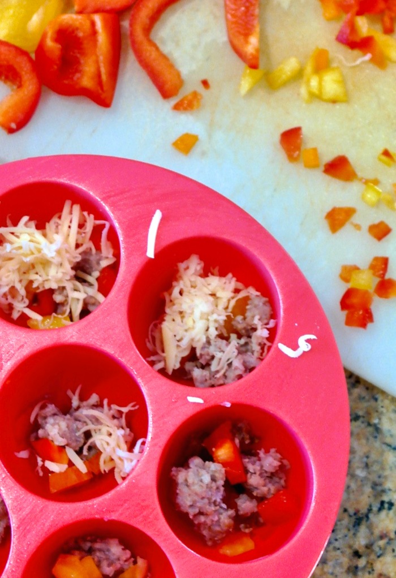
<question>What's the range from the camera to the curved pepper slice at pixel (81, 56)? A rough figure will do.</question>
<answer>334 mm</answer>
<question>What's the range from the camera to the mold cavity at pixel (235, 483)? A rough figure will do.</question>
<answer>286 mm</answer>
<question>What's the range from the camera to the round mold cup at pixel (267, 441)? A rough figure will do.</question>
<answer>292 mm</answer>
